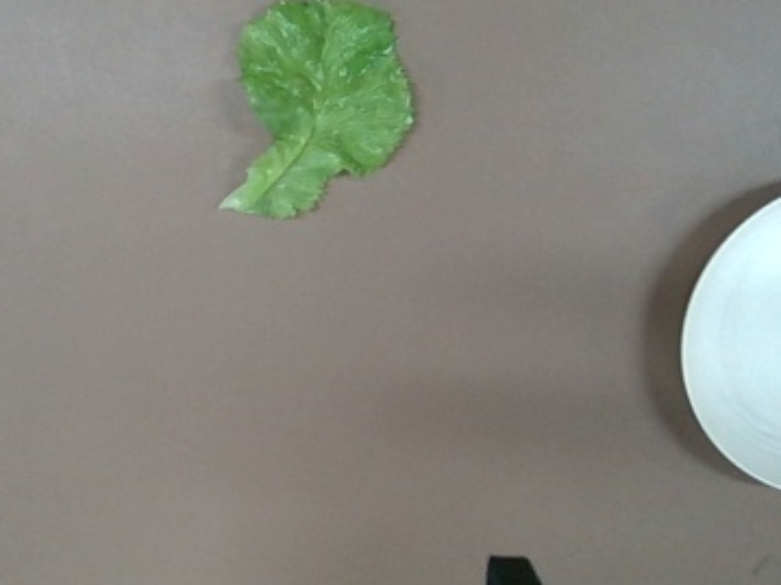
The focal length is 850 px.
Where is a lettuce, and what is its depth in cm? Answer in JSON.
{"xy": [323, 79], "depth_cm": 57.8}
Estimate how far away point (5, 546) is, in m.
0.65
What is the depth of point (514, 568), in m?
0.14
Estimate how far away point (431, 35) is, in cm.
57.8
